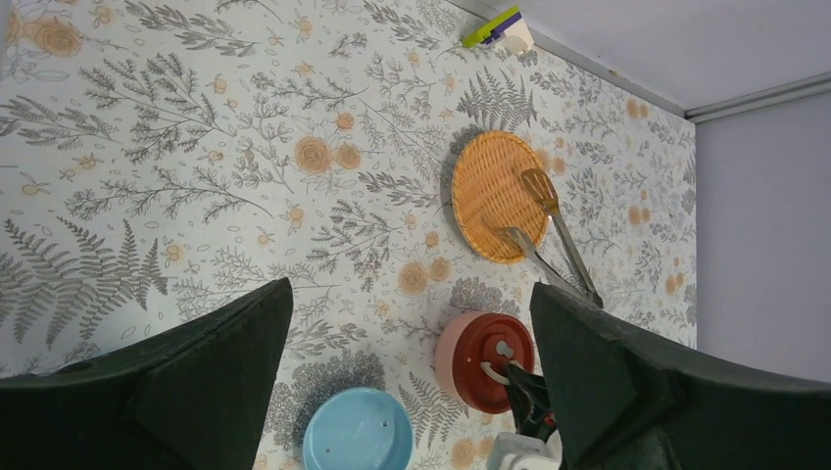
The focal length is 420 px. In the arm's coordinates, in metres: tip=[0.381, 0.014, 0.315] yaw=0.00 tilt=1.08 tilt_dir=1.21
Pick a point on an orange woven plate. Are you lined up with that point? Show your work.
Orange woven plate: pixel (494, 203)
Where the gripper would land if lowered vertically: (242, 285)
Error right in the image ~ 0.315 m
Error up in the image ~ 0.109 m
Image right, in the arm's axes = (cos(yaw), sin(yaw)) = (cos(0.00), sin(0.00)) = (1.000, 0.000)
Image up, in the arm's axes = (-sin(yaw), cos(yaw)) = (0.000, 1.000)
Move = error right * image right + error up * image up = 0.315 * (1.000, 0.000) + 0.109 * (0.000, 1.000) = (0.315, 0.109) m
New position = tip + move = (0.381, 0.014) + (0.315, 0.109) = (0.696, 0.123) m
Distance to move = sqrt(0.315**2 + 0.109**2) = 0.333 m
Lined up (within 0.02 m)? 0.333 >= 0.02, so no
